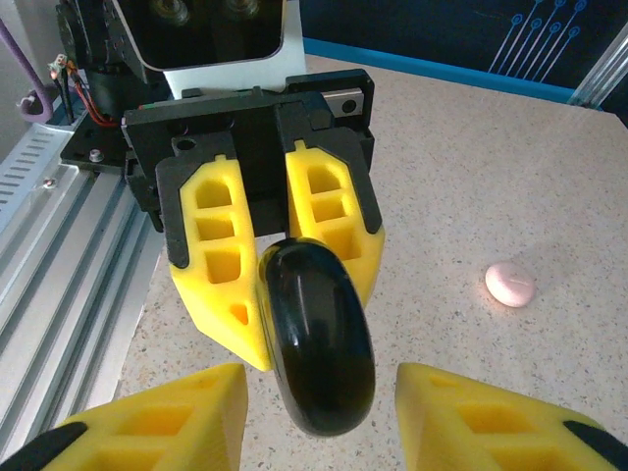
[request] At what distance from the camera does the case at (316, 339) appear?
[reply] roughly 8.1 centimetres
[request] Say how far point (340, 305) is from the case at (316, 339).
[reply] roughly 0.9 centimetres
[request] What depth would a depth sensor at the camera report for point (153, 241)?
[reply] roughly 35.6 centimetres
[request] Give me the range from the camera to point (605, 382).
[reply] roughly 34.6 centimetres
[request] By how much does the camera's distance to point (598, 23) exceed its distance to point (339, 240)?
[reply] roughly 54.8 centimetres
[request] Looking at this photo, what's the depth of point (340, 305)?
[reply] roughly 8.4 centimetres
[request] How far is point (339, 240) located from point (144, 30)?
[reply] roughly 7.9 centimetres
